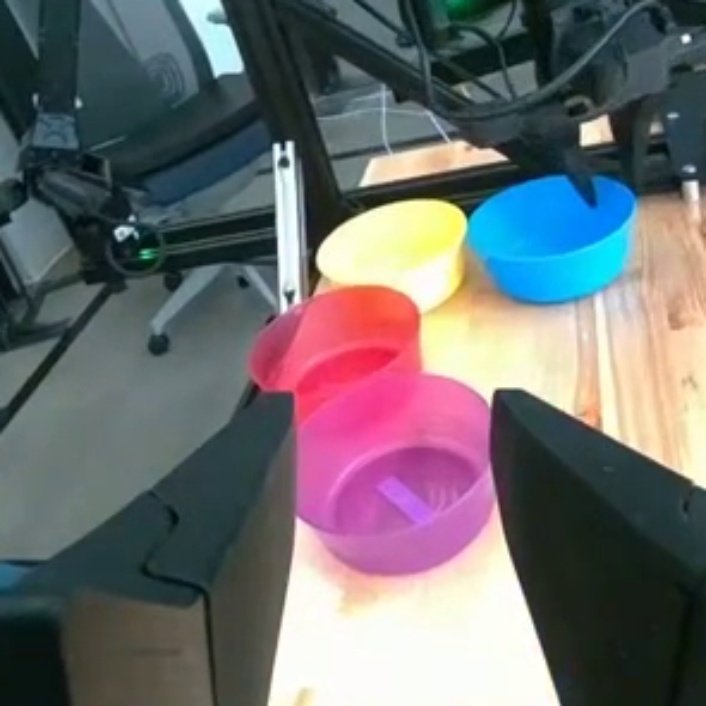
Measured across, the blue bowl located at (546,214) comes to 0.114 m.
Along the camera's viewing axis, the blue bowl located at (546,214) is 0.608 m out.
